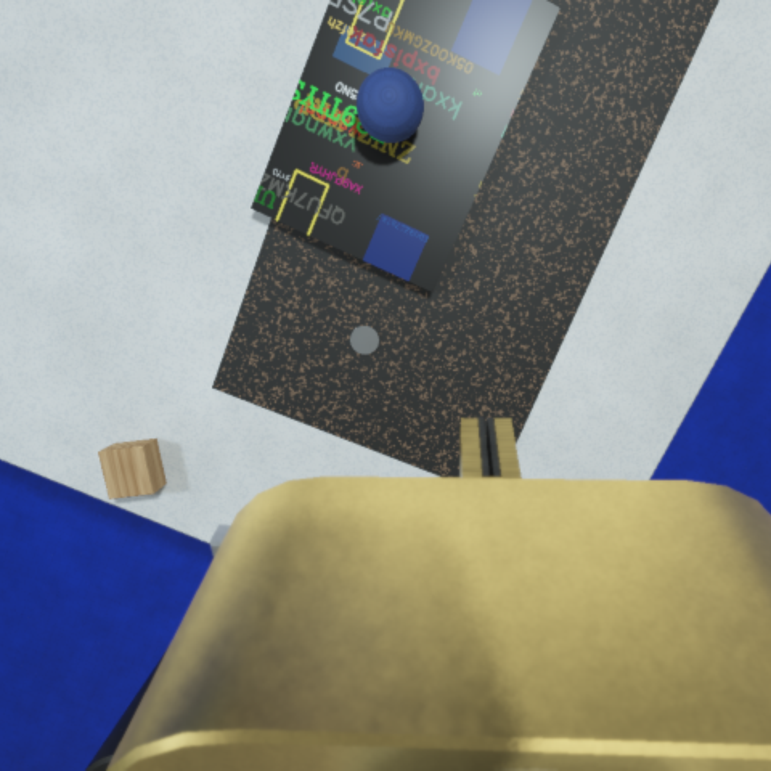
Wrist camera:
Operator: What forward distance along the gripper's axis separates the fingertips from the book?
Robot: approx. 25.7 cm
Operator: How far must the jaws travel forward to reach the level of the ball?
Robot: approx. 22.6 cm
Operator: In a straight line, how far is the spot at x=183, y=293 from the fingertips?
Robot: approx. 31.0 cm
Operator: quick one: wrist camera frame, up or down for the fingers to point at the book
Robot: up
